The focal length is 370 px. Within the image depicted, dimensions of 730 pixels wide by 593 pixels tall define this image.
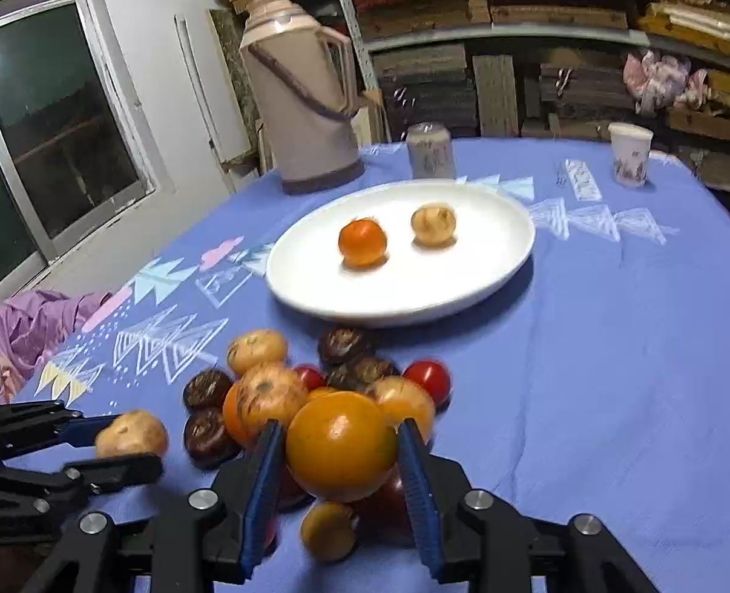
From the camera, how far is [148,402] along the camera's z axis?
0.894ft

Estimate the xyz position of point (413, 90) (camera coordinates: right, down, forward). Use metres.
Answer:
(0.210, -0.861, 1.373)

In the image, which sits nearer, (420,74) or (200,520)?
(200,520)

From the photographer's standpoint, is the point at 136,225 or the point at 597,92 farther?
the point at 136,225

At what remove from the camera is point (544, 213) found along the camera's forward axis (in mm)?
401

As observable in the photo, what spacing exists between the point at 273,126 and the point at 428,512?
646 mm

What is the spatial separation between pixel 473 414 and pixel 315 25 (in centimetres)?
62.5

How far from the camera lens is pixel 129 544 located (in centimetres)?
5.5

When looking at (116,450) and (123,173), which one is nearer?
(116,450)

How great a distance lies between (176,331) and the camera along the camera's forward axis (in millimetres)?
355

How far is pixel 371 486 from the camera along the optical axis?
4.25 inches

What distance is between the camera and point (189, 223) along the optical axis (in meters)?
1.494

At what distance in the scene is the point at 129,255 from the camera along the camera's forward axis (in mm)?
1257

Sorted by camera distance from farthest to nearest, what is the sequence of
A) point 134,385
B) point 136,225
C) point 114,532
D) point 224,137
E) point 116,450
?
point 224,137 > point 136,225 > point 134,385 > point 116,450 > point 114,532

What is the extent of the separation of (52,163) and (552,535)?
1668 millimetres

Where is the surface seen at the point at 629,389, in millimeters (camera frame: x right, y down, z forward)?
(171, 53, 189)

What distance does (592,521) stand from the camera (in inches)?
2.42

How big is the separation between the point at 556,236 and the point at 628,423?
23.1cm

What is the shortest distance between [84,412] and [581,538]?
396mm

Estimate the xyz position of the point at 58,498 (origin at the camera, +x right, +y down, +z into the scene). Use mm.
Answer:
(-132, 84, 101)

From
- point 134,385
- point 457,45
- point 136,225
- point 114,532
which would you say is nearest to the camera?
point 114,532

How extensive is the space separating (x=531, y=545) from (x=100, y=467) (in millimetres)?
181

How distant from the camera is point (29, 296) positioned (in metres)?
0.693
